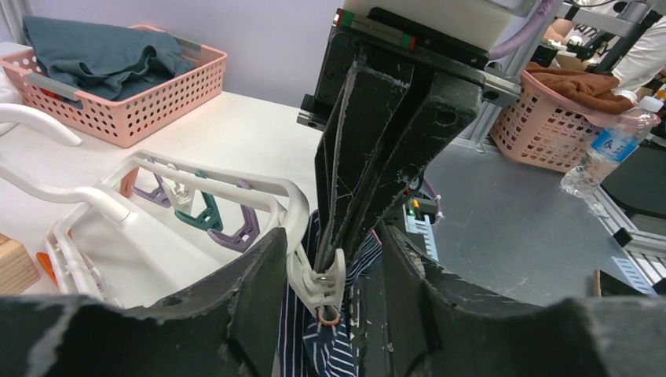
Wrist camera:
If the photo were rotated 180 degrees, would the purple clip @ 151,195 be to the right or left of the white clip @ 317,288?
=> right
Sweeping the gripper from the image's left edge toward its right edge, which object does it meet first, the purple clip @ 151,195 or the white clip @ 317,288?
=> the purple clip
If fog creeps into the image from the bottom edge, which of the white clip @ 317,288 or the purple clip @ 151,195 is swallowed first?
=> the white clip
